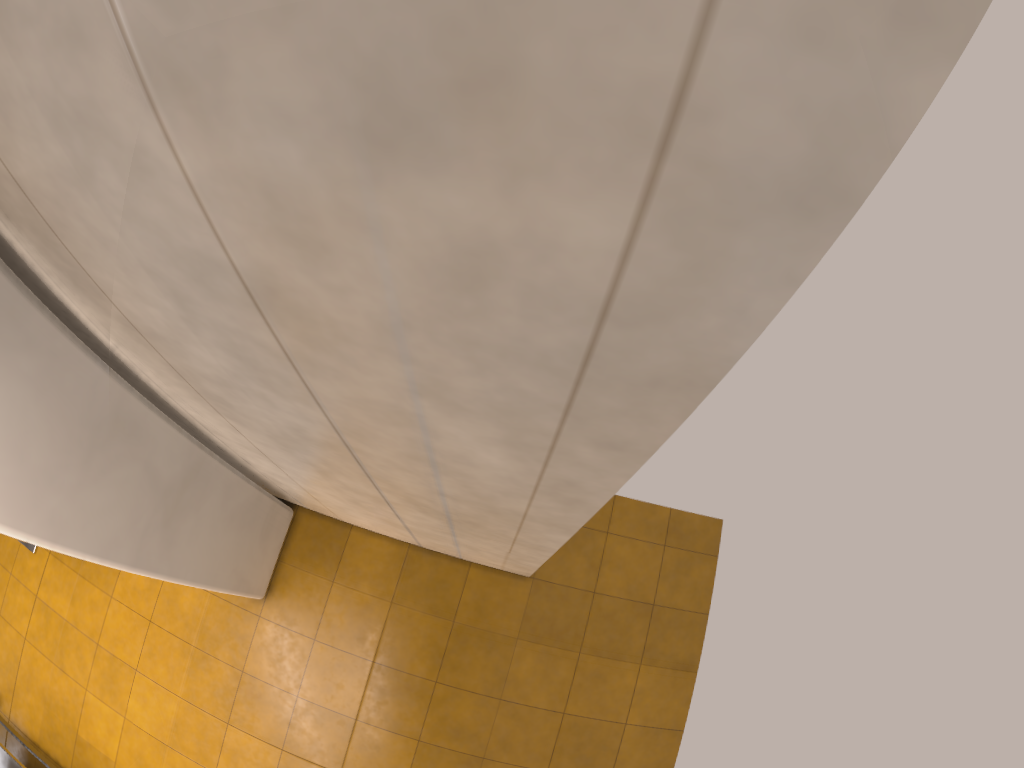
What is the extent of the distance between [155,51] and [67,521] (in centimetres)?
118.5

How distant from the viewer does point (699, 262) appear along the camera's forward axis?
342mm

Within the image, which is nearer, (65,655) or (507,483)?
(507,483)

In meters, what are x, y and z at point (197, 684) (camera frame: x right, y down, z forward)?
(-1.544, 1.476, 1.885)

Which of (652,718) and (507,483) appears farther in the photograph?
(652,718)

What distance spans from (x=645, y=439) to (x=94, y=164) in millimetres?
726

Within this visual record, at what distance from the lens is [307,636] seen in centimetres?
207.1

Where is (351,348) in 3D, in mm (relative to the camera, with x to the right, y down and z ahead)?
(-199, -44, 614)

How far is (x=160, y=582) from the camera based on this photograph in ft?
6.853

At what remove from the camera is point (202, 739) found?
1.758 metres

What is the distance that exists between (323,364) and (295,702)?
208.6 cm

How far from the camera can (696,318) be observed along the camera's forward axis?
1.302ft

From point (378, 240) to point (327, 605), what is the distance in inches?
87.30

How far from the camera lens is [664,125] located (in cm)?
25.5

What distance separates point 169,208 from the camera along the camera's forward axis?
1.424 feet

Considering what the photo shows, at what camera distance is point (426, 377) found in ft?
2.068

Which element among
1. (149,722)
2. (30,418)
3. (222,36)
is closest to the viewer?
(222,36)

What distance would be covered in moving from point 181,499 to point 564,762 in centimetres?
193.8

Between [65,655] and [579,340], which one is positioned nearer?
[579,340]

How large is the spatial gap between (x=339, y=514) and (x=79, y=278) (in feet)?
5.476

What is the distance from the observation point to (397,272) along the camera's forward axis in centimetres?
44.9

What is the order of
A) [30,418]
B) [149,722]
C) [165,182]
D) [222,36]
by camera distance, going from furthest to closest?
[149,722], [30,418], [165,182], [222,36]

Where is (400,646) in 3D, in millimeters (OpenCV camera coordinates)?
(-508, 1196, 2093)
